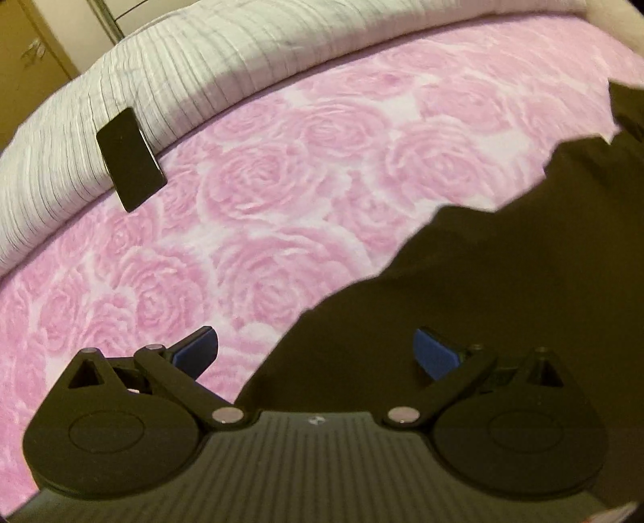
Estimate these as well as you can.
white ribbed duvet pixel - (161, 81)
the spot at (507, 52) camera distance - 36.4 centimeters.
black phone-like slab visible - Yep.
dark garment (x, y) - (503, 282)
